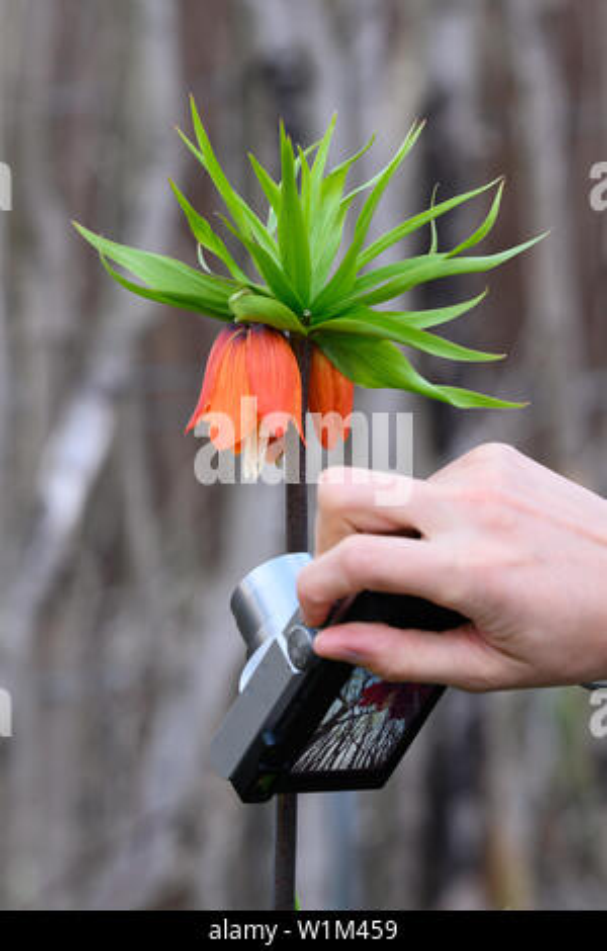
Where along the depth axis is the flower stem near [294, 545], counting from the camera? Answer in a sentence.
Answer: It's roughly 0.528 meters from the lens.
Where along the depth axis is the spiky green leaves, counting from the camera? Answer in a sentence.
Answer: It's roughly 0.540 meters from the lens.
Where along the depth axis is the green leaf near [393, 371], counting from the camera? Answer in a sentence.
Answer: It's roughly 0.536 meters from the lens.
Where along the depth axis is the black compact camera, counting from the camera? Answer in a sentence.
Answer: It's roughly 0.479 meters from the lens.
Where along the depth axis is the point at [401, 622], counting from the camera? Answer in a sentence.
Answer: It's roughly 0.458 meters from the lens.
